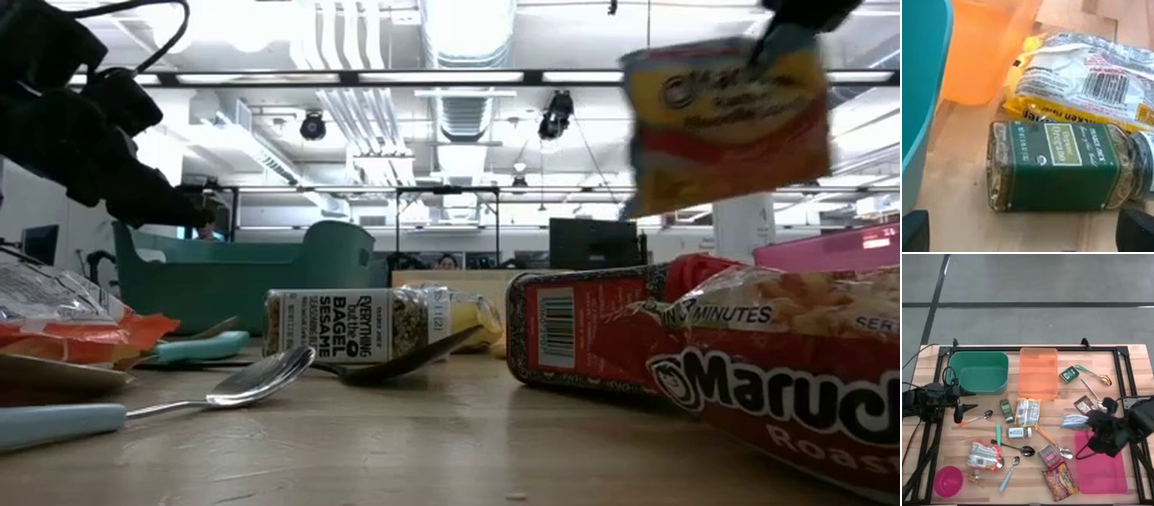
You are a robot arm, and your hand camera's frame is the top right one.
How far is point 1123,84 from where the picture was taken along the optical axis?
299 mm

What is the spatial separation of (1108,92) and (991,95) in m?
0.09

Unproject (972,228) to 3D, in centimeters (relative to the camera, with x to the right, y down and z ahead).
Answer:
(-3.4, 6.2, 23.8)

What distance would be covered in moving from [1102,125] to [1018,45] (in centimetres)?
14.9

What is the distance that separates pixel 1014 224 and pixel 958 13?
27.0cm

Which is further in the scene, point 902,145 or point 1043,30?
point 1043,30

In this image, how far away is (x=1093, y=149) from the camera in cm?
24.3

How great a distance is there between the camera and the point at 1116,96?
29.2cm

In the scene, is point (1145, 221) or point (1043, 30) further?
point (1043, 30)

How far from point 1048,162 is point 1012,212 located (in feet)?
0.15

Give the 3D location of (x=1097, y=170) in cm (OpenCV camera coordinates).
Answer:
(3.9, 2.6, 23.5)

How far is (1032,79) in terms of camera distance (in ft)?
0.96

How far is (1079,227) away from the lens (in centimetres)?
25.2

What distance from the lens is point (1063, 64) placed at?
0.31 meters

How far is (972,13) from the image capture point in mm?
439

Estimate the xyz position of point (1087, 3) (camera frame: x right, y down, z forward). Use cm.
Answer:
(6.8, -14.5, 49.8)

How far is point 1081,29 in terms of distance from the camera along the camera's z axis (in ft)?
1.47

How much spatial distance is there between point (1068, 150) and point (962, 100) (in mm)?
116

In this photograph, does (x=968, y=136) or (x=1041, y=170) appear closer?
(x=1041, y=170)

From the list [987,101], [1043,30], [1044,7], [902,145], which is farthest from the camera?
[1044,7]

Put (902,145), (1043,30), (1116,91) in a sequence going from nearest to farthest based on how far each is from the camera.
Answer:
(902,145) < (1116,91) < (1043,30)

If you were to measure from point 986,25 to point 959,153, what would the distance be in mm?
187

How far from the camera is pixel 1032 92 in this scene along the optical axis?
11.30 inches
